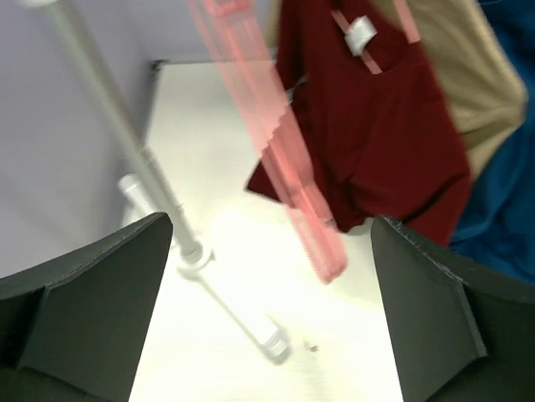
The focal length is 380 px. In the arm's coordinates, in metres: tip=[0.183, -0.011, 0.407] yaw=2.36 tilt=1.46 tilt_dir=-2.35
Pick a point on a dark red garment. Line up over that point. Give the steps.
Dark red garment: pixel (386, 147)
Where the gripper would land: (294, 359)
Error right in the image: about 0.105 m
Error up in the image: about 0.179 m
Image right, in the arm's axes = (cos(yaw), sin(yaw)) = (cos(2.36), sin(2.36)) = (-0.710, 0.704)
Image up, in the arm's axes = (-sin(yaw), cos(yaw)) = (-0.704, -0.710)
Move = error right * image right + error up * image up = 0.105 * (-0.710, 0.704) + 0.179 * (-0.704, -0.710) = (-0.201, -0.053) m
New position = tip + move = (0.183, -0.011) + (-0.201, -0.053) = (-0.018, -0.064) m
Length of the move = sqrt((-0.201)^2 + (-0.053)^2) = 0.208 m
Already lined up (within 0.02 m)? 0.208 >= 0.02, so no
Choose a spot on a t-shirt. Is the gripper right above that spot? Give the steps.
T-shirt: pixel (484, 90)
Where the gripper would land: (294, 359)
Error right in the image: about 0.199 m
Error up in the image: about 0.210 m
Image right, in the arm's axes = (cos(yaw), sin(yaw)) = (cos(2.36), sin(2.36)) = (-0.710, 0.704)
Image up, in the arm's axes = (-sin(yaw), cos(yaw)) = (-0.704, -0.710)
Move = error right * image right + error up * image up = 0.199 * (-0.710, 0.704) + 0.210 * (-0.704, -0.710) = (-0.289, -0.009) m
New position = tip + move = (0.183, -0.011) + (-0.289, -0.009) = (-0.106, -0.020) m
Length of the move = sqrt((-0.289)^2 + (-0.009)^2) = 0.289 m
Lined up (within 0.02 m)? 0.289 >= 0.02, so no
